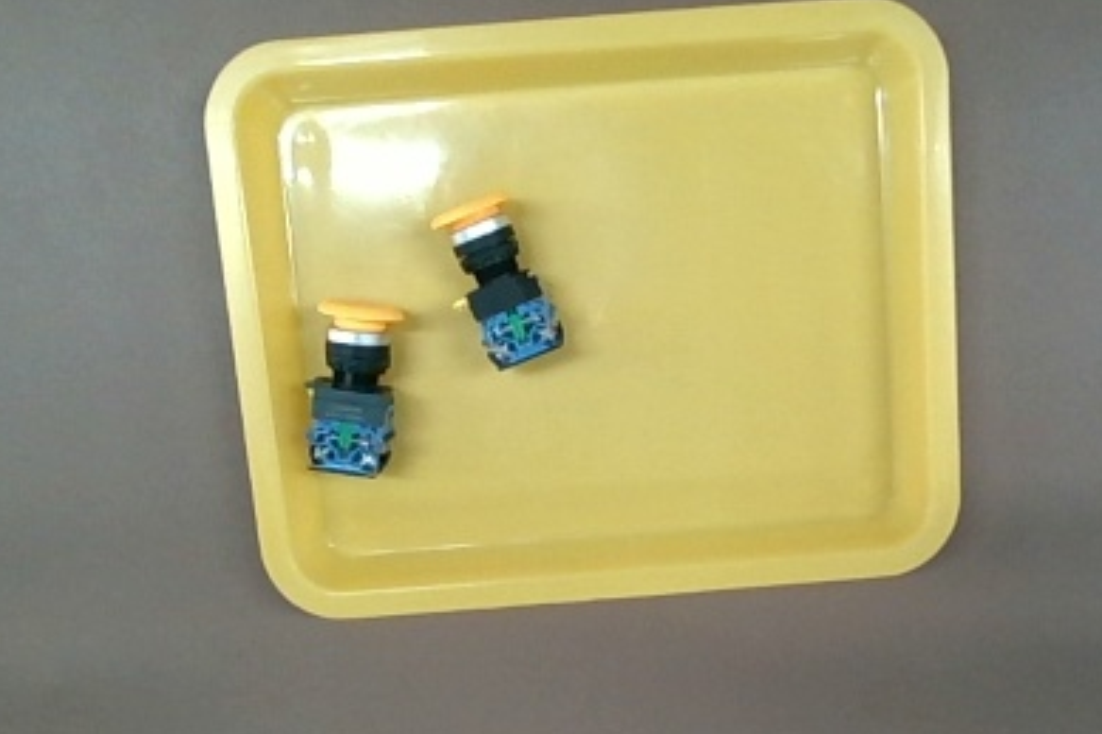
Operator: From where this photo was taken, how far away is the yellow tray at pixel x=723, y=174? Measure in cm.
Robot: 52.3 cm
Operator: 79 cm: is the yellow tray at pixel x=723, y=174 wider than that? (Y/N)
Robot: N
